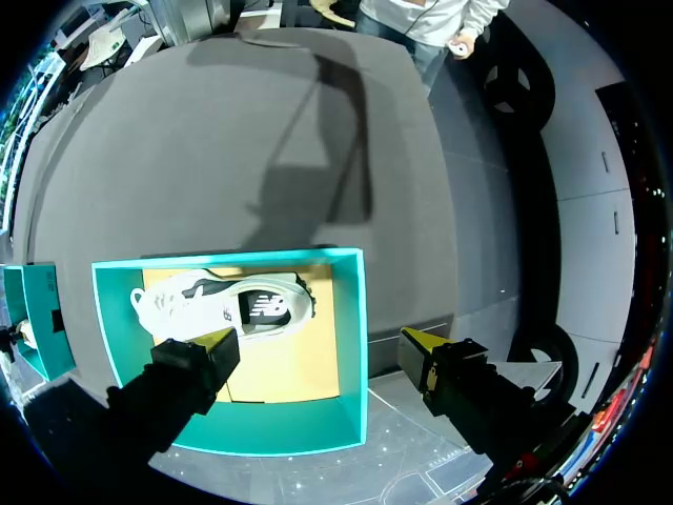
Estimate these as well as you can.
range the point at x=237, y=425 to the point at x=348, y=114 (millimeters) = 618
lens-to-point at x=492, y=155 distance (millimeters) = 1458
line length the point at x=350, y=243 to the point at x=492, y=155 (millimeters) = 1978
